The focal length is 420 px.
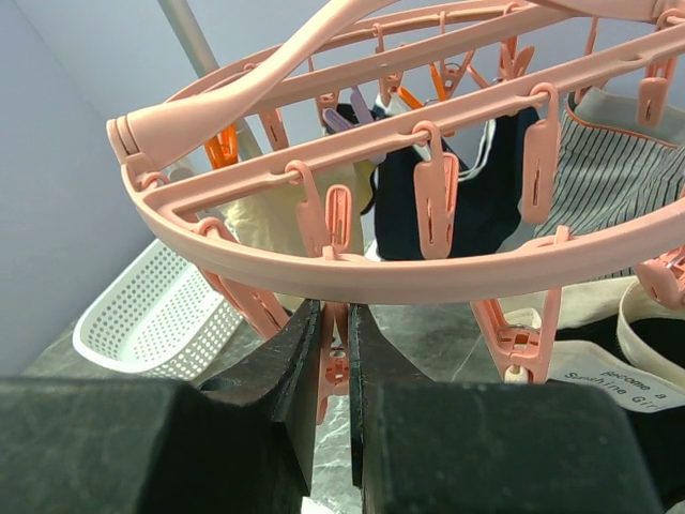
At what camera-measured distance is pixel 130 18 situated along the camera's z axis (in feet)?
2.091

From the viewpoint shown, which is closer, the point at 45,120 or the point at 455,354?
the point at 455,354

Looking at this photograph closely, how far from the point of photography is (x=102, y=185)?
2.821ft

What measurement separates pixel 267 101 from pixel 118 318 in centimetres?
61.5

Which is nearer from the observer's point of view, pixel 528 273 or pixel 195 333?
pixel 528 273

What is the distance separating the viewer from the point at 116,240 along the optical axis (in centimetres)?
89.2

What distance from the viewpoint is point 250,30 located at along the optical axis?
55.9 cm

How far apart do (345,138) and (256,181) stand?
4.0 centimetres

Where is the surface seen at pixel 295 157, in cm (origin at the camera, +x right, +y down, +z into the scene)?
(-2.2, -3.9, 16.8)

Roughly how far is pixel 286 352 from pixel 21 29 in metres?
0.933

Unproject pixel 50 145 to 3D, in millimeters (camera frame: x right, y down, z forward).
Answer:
(-558, -204, 772)

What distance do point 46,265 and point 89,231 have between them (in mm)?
100

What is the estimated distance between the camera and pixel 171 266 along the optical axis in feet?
2.566

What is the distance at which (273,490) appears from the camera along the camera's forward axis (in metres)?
0.071

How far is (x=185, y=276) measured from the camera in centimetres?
79.0

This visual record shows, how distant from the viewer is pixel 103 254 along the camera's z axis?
0.870m

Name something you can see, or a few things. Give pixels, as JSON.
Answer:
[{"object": "hanger", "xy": [428, 273]}, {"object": "cream garment", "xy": [268, 225]}, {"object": "striped garment", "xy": [621, 161]}, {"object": "dark navy garment", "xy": [471, 193]}, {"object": "pink peg", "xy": [334, 369]}]

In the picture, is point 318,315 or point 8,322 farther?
point 8,322
